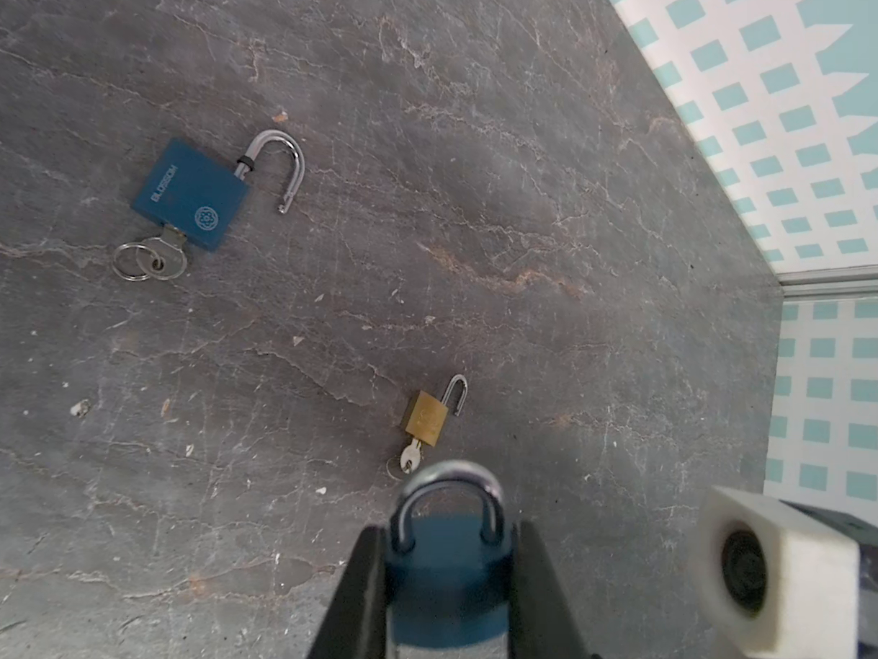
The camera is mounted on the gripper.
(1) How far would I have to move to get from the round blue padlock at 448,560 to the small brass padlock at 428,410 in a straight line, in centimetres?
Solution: Somewhere around 21.6 centimetres.
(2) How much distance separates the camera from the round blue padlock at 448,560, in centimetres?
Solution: It's roughly 8.1 centimetres from the lens.
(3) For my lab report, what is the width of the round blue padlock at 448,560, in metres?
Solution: Best guess: 0.022 metres.
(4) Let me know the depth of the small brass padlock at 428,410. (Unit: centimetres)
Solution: That's 29.5 centimetres.
